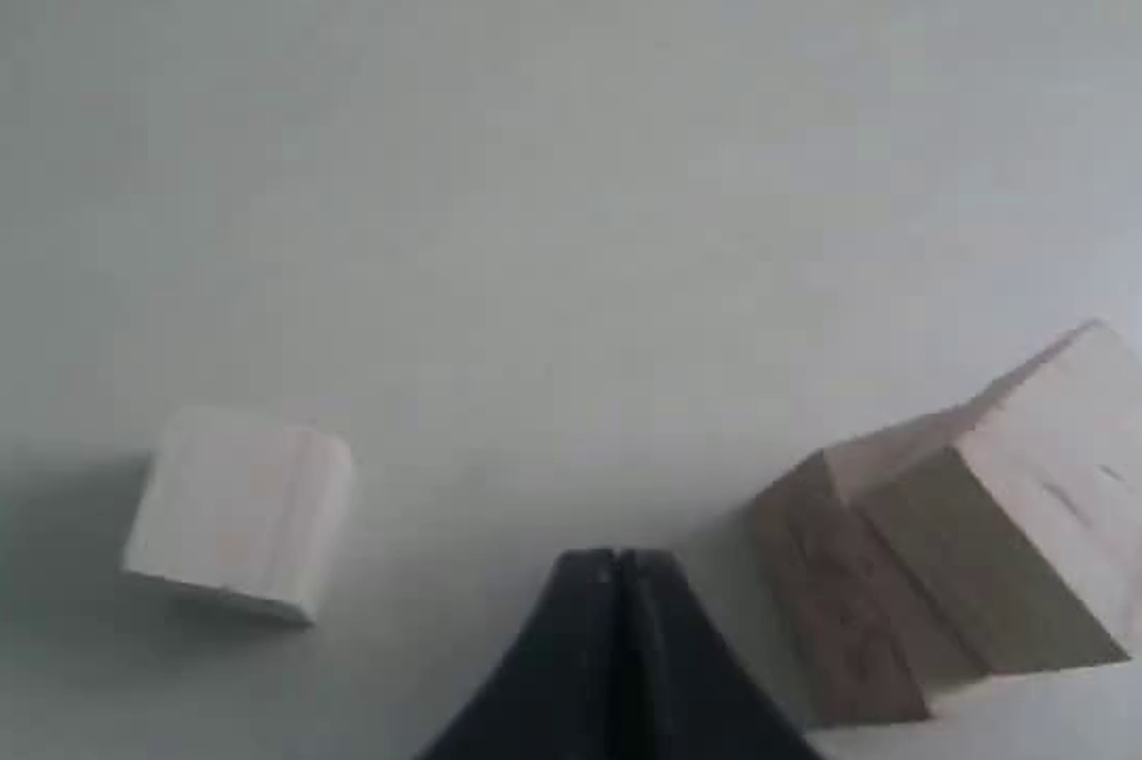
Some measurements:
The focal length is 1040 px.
Input: Across, is the smallest cube at <243, 511> bigger than 12 cm?
Output: Nope.
Input: Give me the depth of the smallest cube at <243, 511>.
Output: 29.5 cm.
Input: Find the distance between the tan cube at <1026, 528> and the camera.
Output: 24.5 cm.
